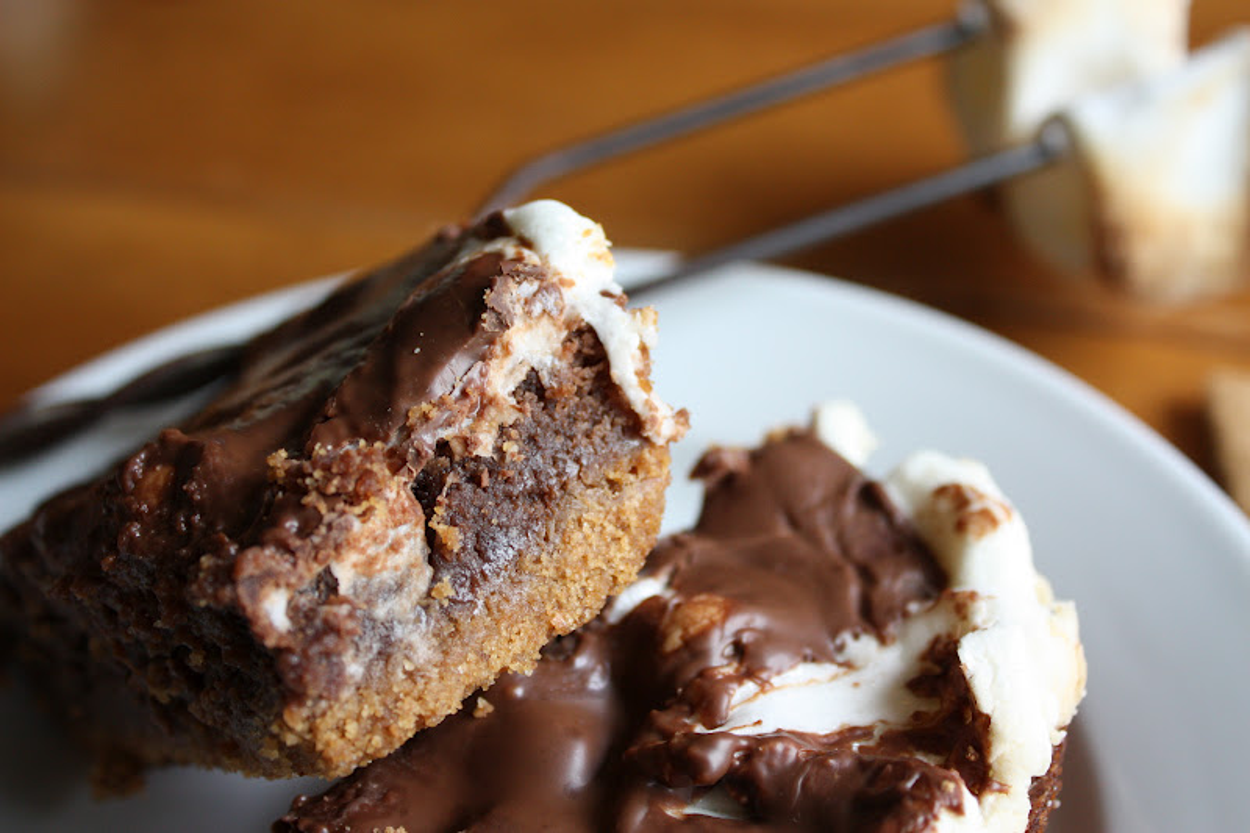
What's the camera's distance to the s'mores brownie seen at x=774, y=671, in centimetres?
14.7 cm
What's the camera's distance to point x=863, y=507, in centimetres?
16.1 cm
What's the camera's distance to point x=783, y=491, in centimetres?
16.3 cm
What's the camera's distance to point x=689, y=647, in centimetres?
14.8 cm
What's the camera's distance to point x=508, y=710, in centimetres?
14.7 cm
